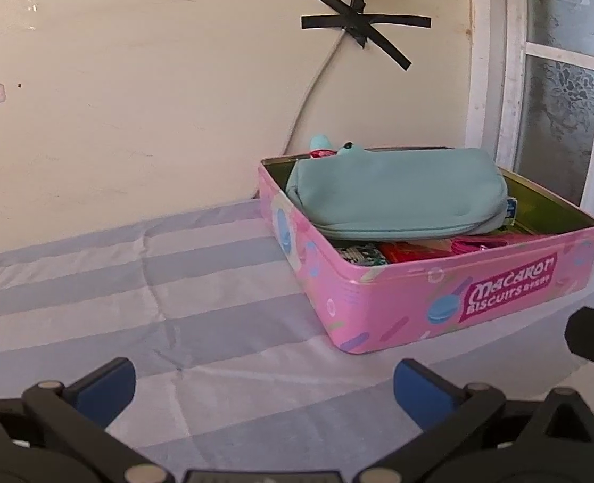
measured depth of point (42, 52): 0.38m
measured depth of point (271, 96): 0.54m
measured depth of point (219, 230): 0.48m
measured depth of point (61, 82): 0.40m
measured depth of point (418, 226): 0.36m
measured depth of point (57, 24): 0.37m
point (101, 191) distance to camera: 0.49m
